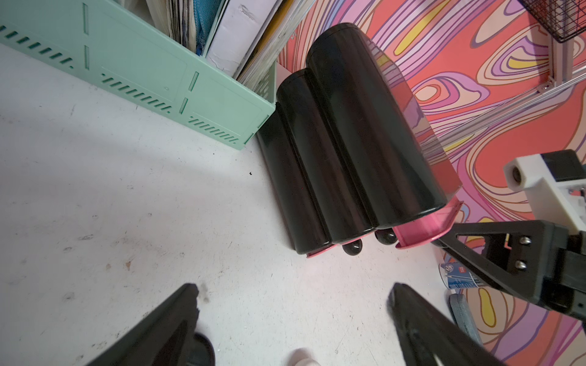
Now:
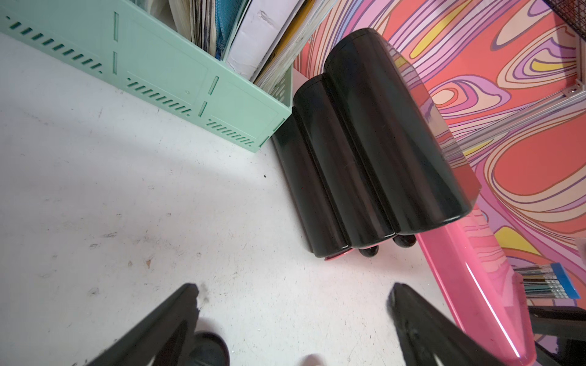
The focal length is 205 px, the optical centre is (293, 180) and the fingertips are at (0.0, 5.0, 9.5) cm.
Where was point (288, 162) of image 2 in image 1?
[272, 159]
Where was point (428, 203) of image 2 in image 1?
[405, 197]
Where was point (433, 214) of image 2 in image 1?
[409, 207]
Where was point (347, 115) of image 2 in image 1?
[329, 112]
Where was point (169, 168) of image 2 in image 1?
[149, 167]
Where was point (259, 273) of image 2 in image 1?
[245, 270]
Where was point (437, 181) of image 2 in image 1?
[412, 175]
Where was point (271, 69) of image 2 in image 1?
[255, 64]
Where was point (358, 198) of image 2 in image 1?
[339, 194]
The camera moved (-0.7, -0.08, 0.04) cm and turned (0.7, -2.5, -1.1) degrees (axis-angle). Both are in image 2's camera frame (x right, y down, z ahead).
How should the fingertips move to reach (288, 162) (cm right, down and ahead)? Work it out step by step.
Same point in image 1: (272, 159)
Lens distortion: small
Without the rotation = (272, 159) rotated by (-0.7, 2.5, 1.1) degrees = (281, 161)
Disparity in x = 281 - 288 = -7 px, too small to triangulate
Estimated depth ≈ 28.1 cm
Right of the camera ≈ -0.7 cm
Down from the camera ≈ -2.3 cm
From the fingertips = (right, down, depth) - fingertips = (-0.7, -2.3, 28.1) - (0.0, 5.0, 9.5) = (-0.7, -7.3, 18.6) cm
Between the fingers? no
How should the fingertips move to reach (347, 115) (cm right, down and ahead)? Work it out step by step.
Same point in image 1: (329, 112)
Lens distortion: small
Without the rotation = (329, 112) rotated by (-0.7, 2.5, 1.1) degrees = (339, 115)
Disparity in x = 339 - 347 = -8 px, too small to triangulate
Estimated depth ≈ 22.5 cm
Right of the camera ≈ 5.9 cm
Down from the camera ≈ -6.7 cm
From the fingertips = (right, down, depth) - fingertips = (5.9, -6.7, 22.5) - (0.0, 5.0, 9.5) = (5.9, -11.7, 13.0) cm
Between the fingers? no
